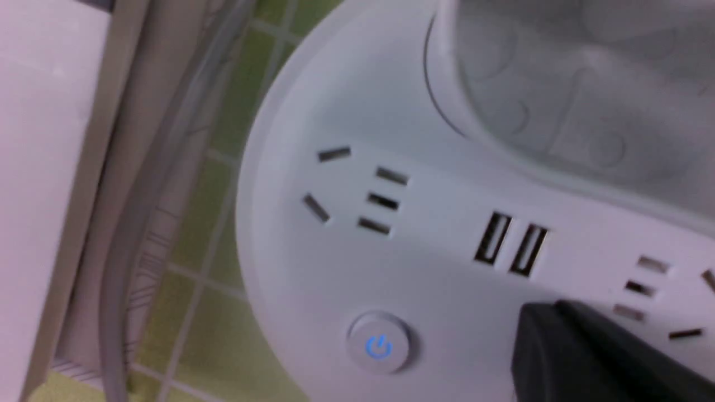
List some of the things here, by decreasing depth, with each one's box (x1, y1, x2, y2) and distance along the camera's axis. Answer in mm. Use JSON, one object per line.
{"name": "gray cable", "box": [99, 0, 255, 402], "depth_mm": 140}
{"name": "white power strip", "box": [236, 0, 715, 402], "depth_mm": 121}

